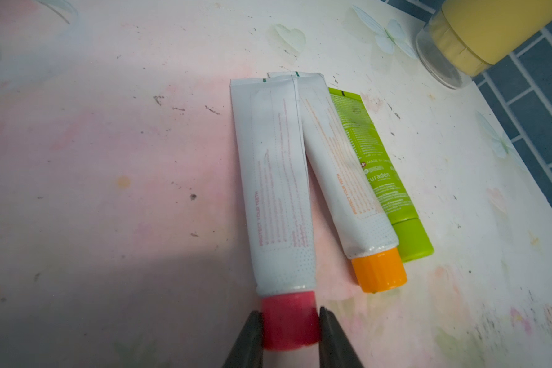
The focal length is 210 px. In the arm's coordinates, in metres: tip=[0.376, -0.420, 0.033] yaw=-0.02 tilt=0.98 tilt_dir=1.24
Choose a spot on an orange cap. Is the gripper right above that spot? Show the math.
Orange cap: pixel (380, 271)
Where the gripper would land: (292, 308)
Gap right in the image: about 0.051 m
Gap up in the image: about 0.016 m
Image right, in the arm's axes = (cos(yaw), sin(yaw)) = (cos(-0.02), sin(-0.02)) = (1.000, -0.020)
Image up, in the arm's axes = (-sin(yaw), cos(yaw)) = (0.020, 1.000)
Move = gap right * image right + gap up * image up = 0.051 * (1.000, -0.020) + 0.016 * (0.020, 1.000) = (0.051, 0.015) m
Target = tip + move = (0.376, -0.420) + (0.051, 0.015) = (0.427, -0.405) m
Length of the move = sqrt(0.051^2 + 0.015^2) = 0.053 m
Lined up (within 0.02 m)? 0.053 >= 0.02, so no
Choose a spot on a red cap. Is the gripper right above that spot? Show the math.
Red cap: pixel (287, 321)
Where the gripper would land: (292, 308)
Gap right in the image: about -0.006 m
Gap up in the image: about -0.004 m
Image right, in the arm's axes = (cos(yaw), sin(yaw)) = (cos(-0.02), sin(-0.02)) = (1.000, -0.020)
Image up, in the arm's axes = (-sin(yaw), cos(yaw)) = (0.020, 1.000)
Move = gap right * image right + gap up * image up = -0.006 * (1.000, -0.020) + (-0.004) * (0.020, 1.000) = (-0.006, -0.004) m
Target = tip + move = (0.376, -0.420) + (-0.006, -0.004) = (0.370, -0.424) m
Length of the move = sqrt((-0.006)^2 + (-0.004)^2) = 0.007 m
Lined up (within 0.02 m)? 0.007 < 0.02, so yes
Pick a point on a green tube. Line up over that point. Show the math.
Green tube: pixel (380, 177)
Where the gripper would land: (292, 308)
Gap right in the image: about 0.068 m
Gap up in the image: about 0.077 m
Image right, in the arm's axes = (cos(yaw), sin(yaw)) = (cos(-0.02), sin(-0.02)) = (1.000, -0.020)
Image up, in the arm's axes = (-sin(yaw), cos(yaw)) = (0.020, 1.000)
Move = gap right * image right + gap up * image up = 0.068 * (1.000, -0.020) + 0.077 * (0.020, 1.000) = (0.070, 0.076) m
Target = tip + move = (0.376, -0.420) + (0.070, 0.076) = (0.446, -0.344) m
Length of the move = sqrt(0.070^2 + 0.076^2) = 0.103 m
Already lined up (within 0.02 m)? 0.103 >= 0.02, so no
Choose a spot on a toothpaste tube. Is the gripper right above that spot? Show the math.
Toothpaste tube: pixel (276, 189)
Where the gripper would land: (292, 308)
Gap right in the image: about -0.011 m
Gap up in the image: about 0.053 m
Image right, in the arm's axes = (cos(yaw), sin(yaw)) = (cos(-0.02), sin(-0.02)) = (1.000, -0.020)
Image up, in the arm's axes = (-sin(yaw), cos(yaw)) = (0.020, 1.000)
Move = gap right * image right + gap up * image up = -0.011 * (1.000, -0.020) + 0.053 * (0.020, 1.000) = (-0.010, 0.053) m
Target = tip + move = (0.376, -0.420) + (-0.010, 0.053) = (0.366, -0.367) m
Length of the move = sqrt((-0.010)^2 + 0.053^2) = 0.054 m
Lined up (within 0.02 m)? 0.054 >= 0.02, so no
